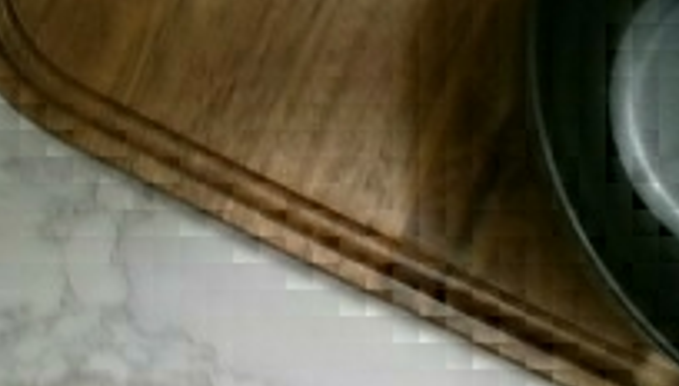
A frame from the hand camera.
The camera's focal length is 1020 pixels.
The camera sees the surface at (497,58) at a depth of 11.3 in.
As far as I can tell, the surface at (211,11) is 11.1 in from the camera.
The depth at the surface at (494,337) is 11.0 in.
The surface at (114,88) appears at a camera distance of 10.9 in.
The surface at (181,64) sits 11.0 in from the camera.
The surface at (550,74) appears at a camera distance of 9.6 in.
The depth of the surface at (158,11) is 11.0 in.
As the crow flies, the surface at (158,11) to the surface at (497,58) is 3.8 in.
